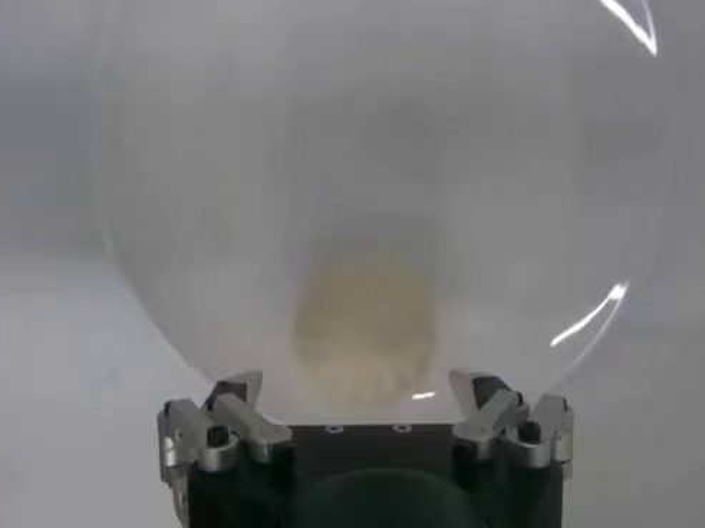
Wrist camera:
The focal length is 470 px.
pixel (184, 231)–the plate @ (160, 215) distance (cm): 1.5
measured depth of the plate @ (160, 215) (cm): 24.8
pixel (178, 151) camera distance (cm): 24.5
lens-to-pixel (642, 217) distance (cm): 29.4
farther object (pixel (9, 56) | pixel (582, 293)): pixel (582, 293)
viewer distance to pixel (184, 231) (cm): 25.2
